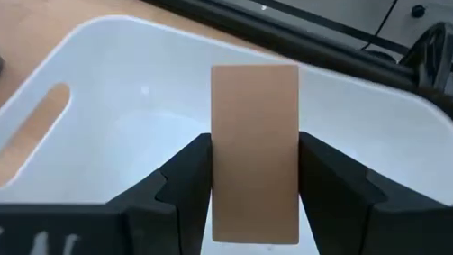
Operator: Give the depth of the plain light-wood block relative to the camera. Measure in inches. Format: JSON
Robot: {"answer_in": 3.8}
